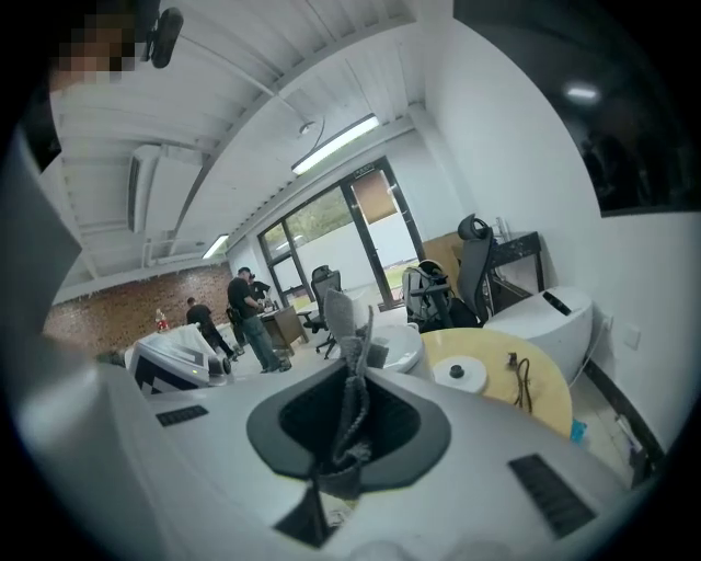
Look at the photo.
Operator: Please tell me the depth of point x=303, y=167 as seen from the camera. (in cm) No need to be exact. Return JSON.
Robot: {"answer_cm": 178}
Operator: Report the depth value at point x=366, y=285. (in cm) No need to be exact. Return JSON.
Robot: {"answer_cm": 307}
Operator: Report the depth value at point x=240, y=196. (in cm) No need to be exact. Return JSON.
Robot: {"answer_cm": 241}
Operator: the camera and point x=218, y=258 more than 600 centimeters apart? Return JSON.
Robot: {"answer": false}
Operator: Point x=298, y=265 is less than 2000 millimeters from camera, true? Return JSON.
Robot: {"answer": false}
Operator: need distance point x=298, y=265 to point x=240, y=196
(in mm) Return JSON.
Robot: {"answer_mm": 1802}
